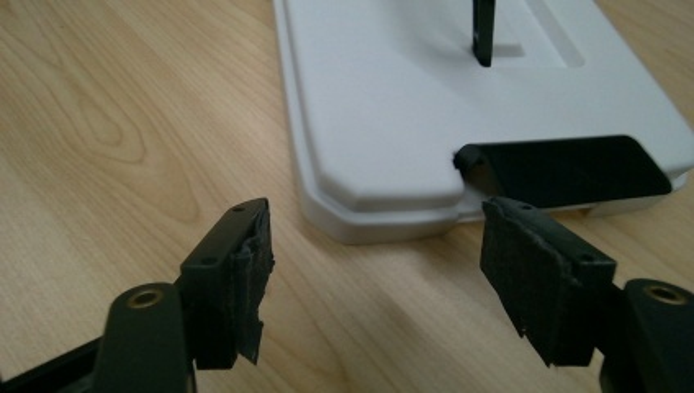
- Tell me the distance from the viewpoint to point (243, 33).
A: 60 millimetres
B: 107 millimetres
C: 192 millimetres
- C
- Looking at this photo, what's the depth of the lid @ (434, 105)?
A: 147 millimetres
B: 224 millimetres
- A
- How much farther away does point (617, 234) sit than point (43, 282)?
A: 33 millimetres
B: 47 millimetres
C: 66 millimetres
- B
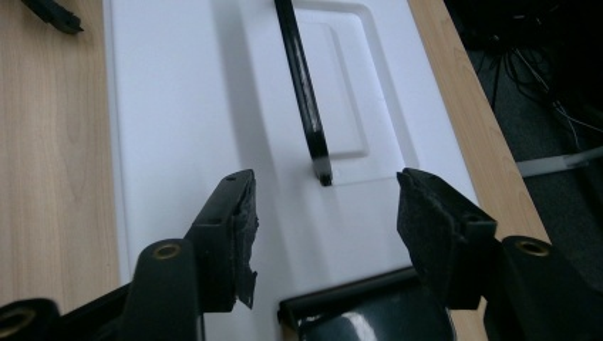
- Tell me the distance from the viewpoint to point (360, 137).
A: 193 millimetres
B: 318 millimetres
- B
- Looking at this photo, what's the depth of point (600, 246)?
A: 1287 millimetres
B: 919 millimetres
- A
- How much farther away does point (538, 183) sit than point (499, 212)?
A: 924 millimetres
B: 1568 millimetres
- A
